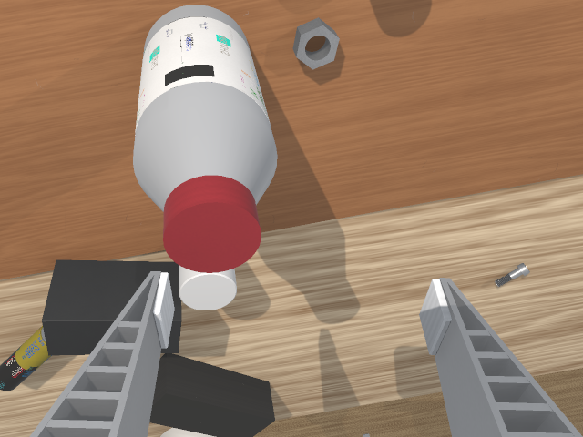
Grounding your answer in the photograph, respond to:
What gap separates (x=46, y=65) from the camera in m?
0.235

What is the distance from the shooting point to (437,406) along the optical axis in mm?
2622

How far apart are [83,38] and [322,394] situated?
39.5 centimetres

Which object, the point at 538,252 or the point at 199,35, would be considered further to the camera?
the point at 538,252

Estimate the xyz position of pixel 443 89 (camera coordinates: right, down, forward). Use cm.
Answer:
(8.4, -7.2, 28.5)

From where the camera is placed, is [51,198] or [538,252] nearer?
[51,198]

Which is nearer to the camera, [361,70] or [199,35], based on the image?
[199,35]

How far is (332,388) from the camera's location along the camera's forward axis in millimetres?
495

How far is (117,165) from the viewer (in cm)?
27.9

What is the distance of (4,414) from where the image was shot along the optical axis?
43.2 cm

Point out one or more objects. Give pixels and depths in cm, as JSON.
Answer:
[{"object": "bolt", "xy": [513, 274], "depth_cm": 40.7}, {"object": "nut", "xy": [321, 54], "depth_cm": 25.2}, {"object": "bottle", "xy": [203, 138], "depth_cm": 15.9}, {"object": "cylinder", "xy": [207, 289], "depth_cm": 29.9}, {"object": "battery", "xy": [22, 362], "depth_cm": 35.6}, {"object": "block", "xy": [98, 301], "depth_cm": 30.0}]

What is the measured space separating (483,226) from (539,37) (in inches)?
5.53

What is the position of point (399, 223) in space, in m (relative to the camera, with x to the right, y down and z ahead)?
(0.075, 0.003, 0.355)

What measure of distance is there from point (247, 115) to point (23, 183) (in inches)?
6.87

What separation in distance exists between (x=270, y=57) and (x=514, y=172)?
0.604 feet

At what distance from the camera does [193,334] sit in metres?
0.400

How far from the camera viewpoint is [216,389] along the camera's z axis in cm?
41.9

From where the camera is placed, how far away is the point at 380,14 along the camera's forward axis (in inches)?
9.82
